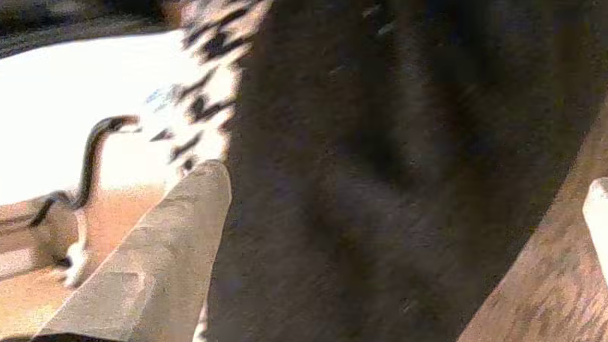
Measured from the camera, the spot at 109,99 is 1131 millimeters away.
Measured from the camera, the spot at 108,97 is 1134 millimeters away.
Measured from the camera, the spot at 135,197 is 1097 millimeters away.
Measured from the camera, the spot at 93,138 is 1226 millimeters away.
